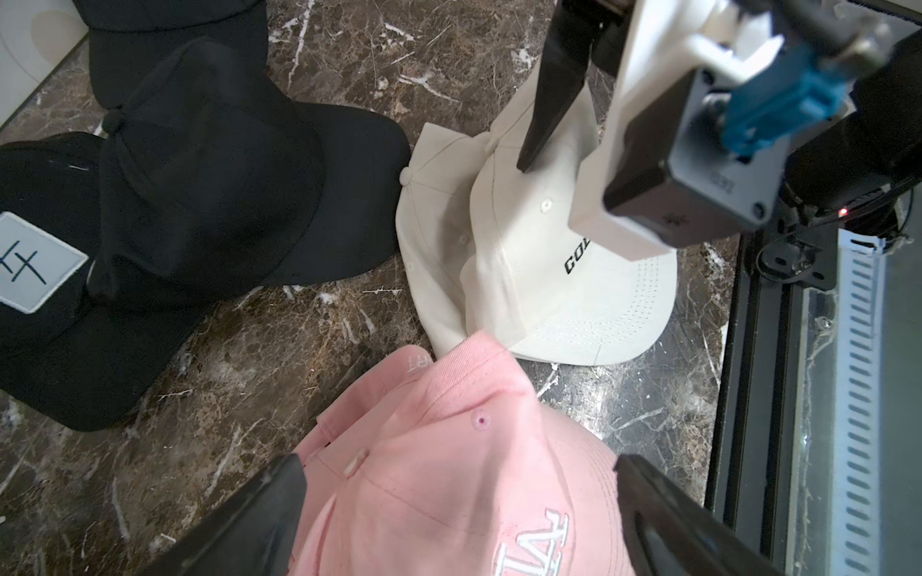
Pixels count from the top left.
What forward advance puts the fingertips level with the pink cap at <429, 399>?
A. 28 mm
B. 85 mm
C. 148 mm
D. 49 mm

D. 49 mm

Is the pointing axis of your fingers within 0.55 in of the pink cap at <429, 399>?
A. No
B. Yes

A. No

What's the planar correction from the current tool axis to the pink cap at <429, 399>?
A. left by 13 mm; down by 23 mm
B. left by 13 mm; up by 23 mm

A. left by 13 mm; down by 23 mm

